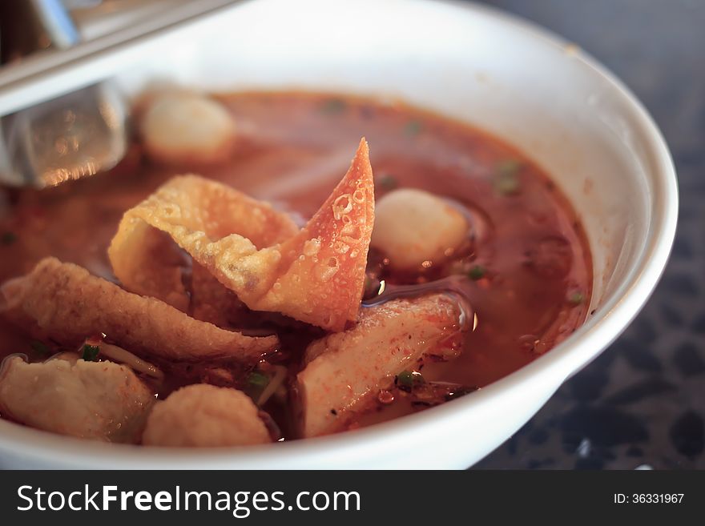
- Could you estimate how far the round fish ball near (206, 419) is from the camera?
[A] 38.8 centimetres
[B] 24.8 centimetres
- B
